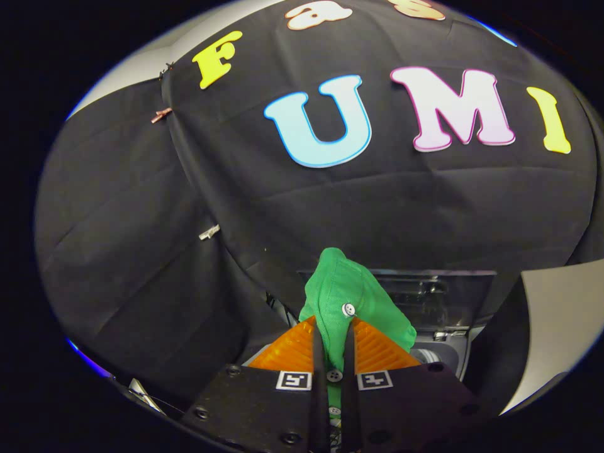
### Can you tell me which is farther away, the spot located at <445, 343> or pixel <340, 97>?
Pixel <340, 97>

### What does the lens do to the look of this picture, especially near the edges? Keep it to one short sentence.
It gives a wide fisheye view, with curved distortion and dark, rounded borders.

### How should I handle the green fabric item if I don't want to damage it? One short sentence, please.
Grip it gently by a fold of the cloth and avoid tugging on its buttons.

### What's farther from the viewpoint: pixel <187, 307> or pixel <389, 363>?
Pixel <187, 307>

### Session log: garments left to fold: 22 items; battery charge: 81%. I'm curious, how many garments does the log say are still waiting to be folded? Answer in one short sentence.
The log says 22 items are left to fold.

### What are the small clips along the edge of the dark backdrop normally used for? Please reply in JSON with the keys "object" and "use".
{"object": "clip", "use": "holding pieces of fabric or other thin material together"}

